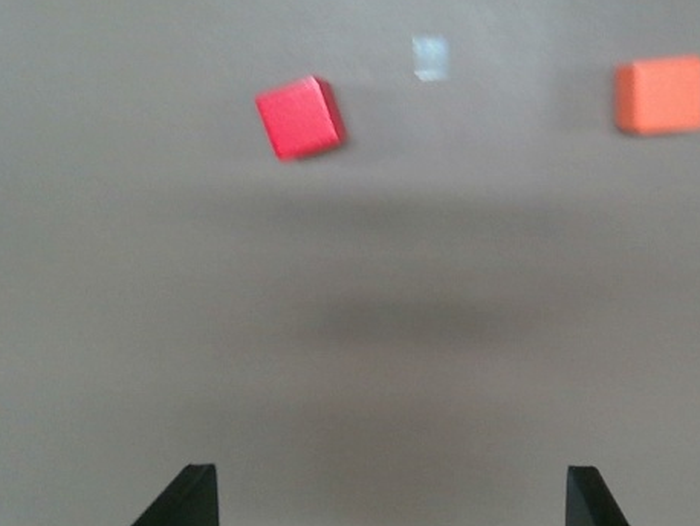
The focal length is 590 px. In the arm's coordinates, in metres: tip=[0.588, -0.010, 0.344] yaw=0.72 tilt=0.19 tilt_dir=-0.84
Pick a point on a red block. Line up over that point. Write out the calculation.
Red block: at (298, 112)
Spot straight below the gripper: (417, 214)
Offset right in the picture ≈ -0.084 m
Offset up in the picture ≈ 0.087 m
Picture right, in the arm's axes = (cos(yaw), sin(yaw)) = (cos(0.72), sin(0.72)) = (0.752, 0.659)
Picture up, in the arm's axes = (-sin(yaw), cos(yaw)) = (-0.659, 0.752)
Move = offset right × picture right + offset up × picture up = -0.084 × (0.752, 0.659) + 0.087 × (-0.659, 0.752) = (-0.121, 0.010) m
Target = tip + move = (0.588, -0.010) + (-0.121, 0.010) = (0.467, 0.000) m
Distance to move = √((-0.121)² + 0.010²) = 0.121 m
Lined up to begin with (within 0.02 m)? 0.121 ≥ 0.02, so no
